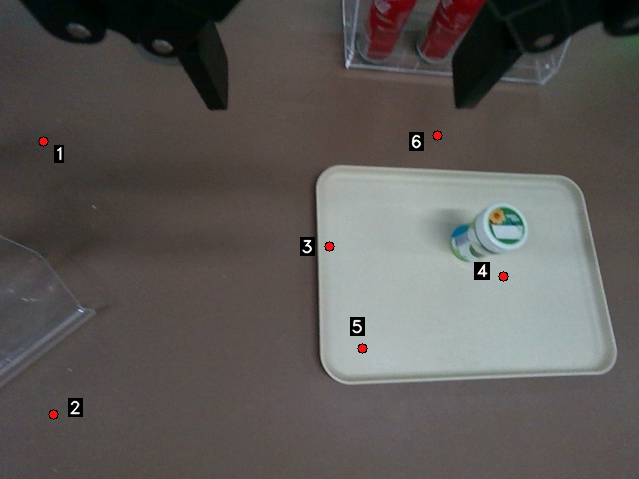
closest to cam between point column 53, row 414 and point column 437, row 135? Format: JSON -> {"result": "point column 53, row 414"}
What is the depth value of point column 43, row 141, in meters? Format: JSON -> {"result_m": 0.466}
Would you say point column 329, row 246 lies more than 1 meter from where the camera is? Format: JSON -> {"result": false}
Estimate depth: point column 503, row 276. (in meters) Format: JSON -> {"result_m": 0.501}
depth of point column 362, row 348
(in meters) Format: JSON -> {"result_m": 0.452}
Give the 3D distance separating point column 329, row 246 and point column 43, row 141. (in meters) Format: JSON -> {"result_m": 0.374}
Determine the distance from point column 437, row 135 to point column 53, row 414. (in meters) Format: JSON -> {"result_m": 0.574}
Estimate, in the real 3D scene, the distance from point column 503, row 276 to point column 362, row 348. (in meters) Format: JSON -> {"result_m": 0.212}
